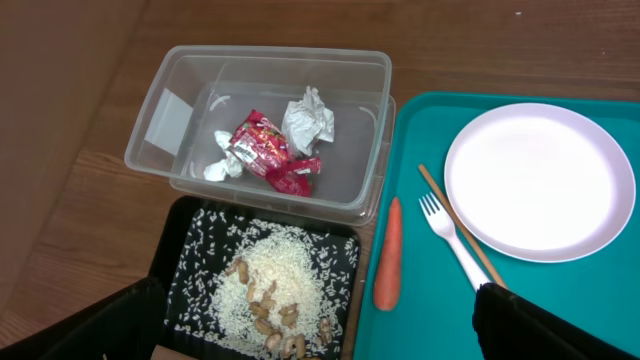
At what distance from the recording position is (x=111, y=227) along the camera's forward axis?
20.01 inches

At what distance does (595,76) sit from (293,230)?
425mm

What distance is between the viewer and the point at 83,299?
48.1 cm

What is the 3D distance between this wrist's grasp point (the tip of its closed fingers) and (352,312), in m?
0.313

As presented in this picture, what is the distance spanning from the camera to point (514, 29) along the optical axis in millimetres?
443

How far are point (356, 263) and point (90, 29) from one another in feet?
2.019

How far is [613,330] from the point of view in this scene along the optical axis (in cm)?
31.7

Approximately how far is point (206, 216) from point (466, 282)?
1.154 feet

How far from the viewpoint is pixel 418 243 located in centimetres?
38.8

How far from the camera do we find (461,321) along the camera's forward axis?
0.352 meters

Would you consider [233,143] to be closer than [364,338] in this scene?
No

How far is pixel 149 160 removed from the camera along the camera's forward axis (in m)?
0.433

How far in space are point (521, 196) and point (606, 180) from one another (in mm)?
85

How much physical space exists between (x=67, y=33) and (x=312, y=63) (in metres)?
0.456

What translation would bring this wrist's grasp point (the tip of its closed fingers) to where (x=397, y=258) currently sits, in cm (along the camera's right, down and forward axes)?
(8.8, 5.5, 27.7)

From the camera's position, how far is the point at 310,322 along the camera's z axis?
15.38 inches

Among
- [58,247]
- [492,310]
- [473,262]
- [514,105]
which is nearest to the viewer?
[492,310]

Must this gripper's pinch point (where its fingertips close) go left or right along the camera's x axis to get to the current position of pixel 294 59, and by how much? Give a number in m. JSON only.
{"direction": "left", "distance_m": 0.032}

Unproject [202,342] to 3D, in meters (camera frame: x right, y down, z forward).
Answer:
(-0.153, 0.208, 0.416)

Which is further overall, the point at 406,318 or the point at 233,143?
the point at 233,143

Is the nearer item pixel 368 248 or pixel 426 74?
pixel 368 248

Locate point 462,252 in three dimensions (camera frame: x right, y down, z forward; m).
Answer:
(0.159, 0.080, 0.364)

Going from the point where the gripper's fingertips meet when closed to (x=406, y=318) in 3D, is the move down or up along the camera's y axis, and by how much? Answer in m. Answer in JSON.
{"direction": "down", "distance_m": 0.122}

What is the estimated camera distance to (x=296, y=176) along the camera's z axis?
404mm

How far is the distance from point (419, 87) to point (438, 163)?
117 millimetres

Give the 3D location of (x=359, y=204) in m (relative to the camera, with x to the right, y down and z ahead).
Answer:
(0.039, 0.024, 0.334)

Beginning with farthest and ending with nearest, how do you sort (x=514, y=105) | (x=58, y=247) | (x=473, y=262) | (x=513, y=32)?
(x=58, y=247)
(x=513, y=32)
(x=514, y=105)
(x=473, y=262)
